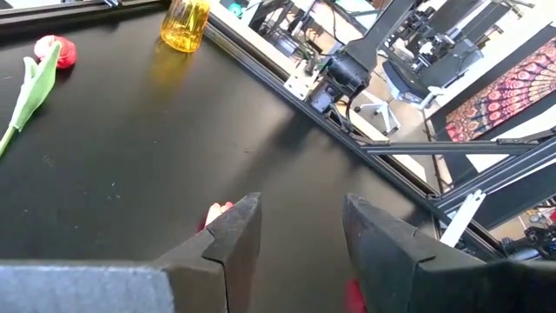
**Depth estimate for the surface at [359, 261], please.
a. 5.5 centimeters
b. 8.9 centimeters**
b. 8.9 centimeters

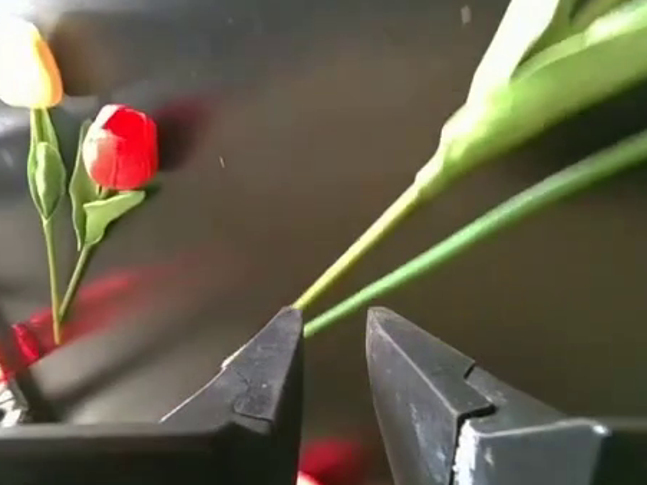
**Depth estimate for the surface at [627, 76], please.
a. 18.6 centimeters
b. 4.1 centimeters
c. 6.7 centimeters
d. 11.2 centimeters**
d. 11.2 centimeters

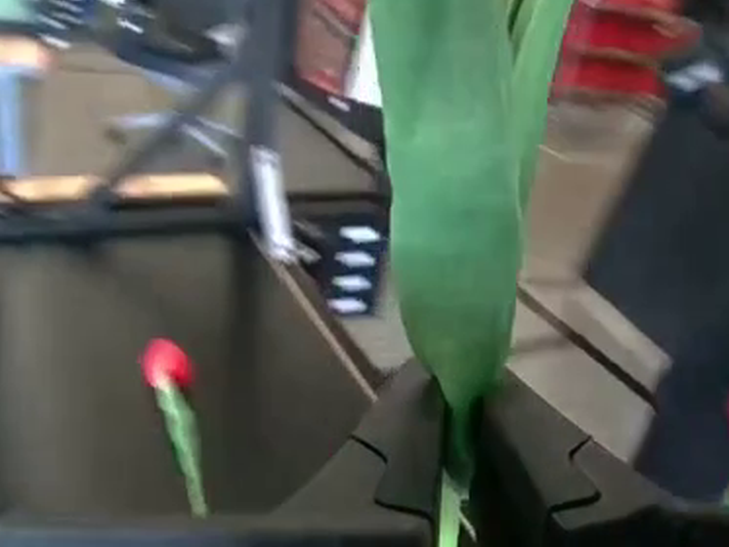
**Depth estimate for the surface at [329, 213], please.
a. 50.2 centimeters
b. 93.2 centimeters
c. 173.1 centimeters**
b. 93.2 centimeters

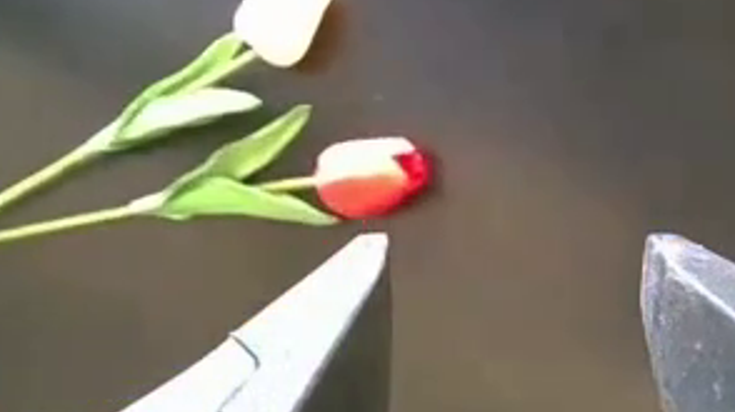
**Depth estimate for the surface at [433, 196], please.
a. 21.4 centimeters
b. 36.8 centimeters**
b. 36.8 centimeters

